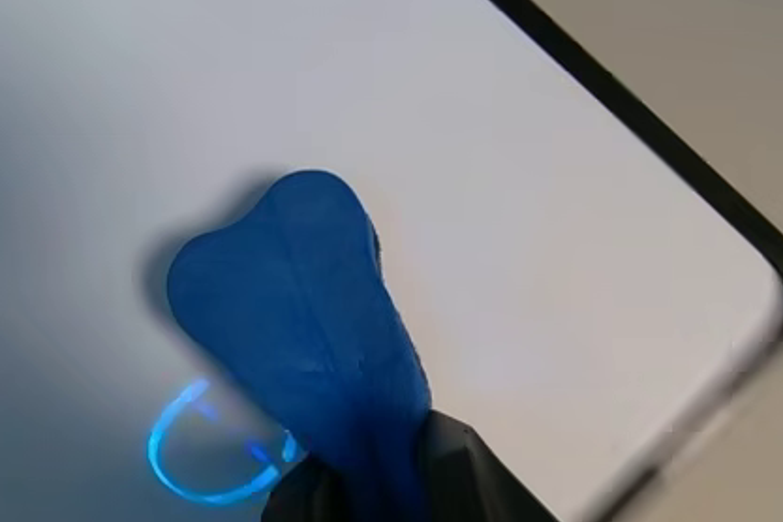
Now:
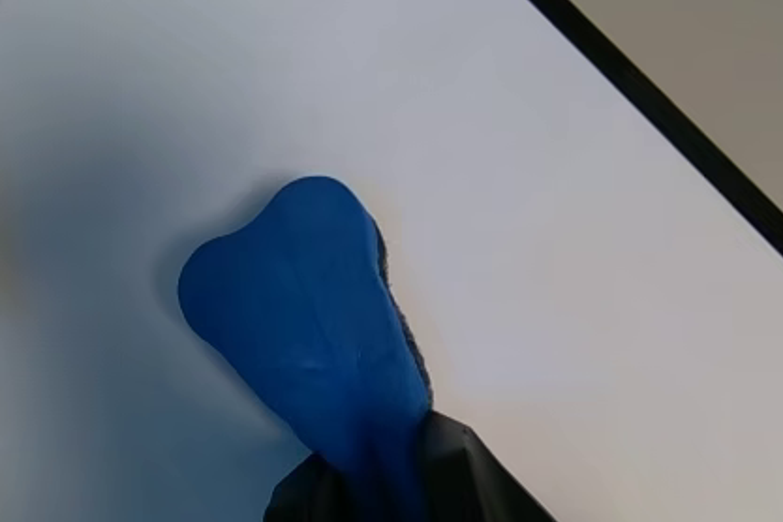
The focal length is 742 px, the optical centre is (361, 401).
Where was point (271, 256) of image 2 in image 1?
moved
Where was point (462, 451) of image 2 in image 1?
on the gripper
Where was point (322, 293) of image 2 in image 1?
moved
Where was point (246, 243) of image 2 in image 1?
moved
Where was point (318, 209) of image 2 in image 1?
moved
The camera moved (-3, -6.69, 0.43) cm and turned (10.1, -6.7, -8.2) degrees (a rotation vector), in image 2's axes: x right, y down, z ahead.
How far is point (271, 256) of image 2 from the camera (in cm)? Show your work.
In image 1: it moved, so can't triangulate
Depth by eye ≈ 13.3 cm
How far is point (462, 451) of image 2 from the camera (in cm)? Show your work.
In image 1: it moves with the camera, so can't triangulate
Depth by eye ≈ 10.8 cm
